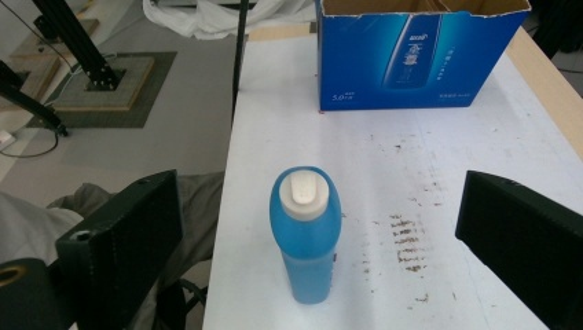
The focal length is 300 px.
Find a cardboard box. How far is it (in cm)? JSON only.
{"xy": [410, 52], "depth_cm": 40.2}
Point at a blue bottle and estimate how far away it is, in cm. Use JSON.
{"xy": [304, 202], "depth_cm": 18.0}
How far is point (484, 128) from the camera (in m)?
0.458
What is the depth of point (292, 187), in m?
0.188
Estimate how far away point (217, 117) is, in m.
1.430
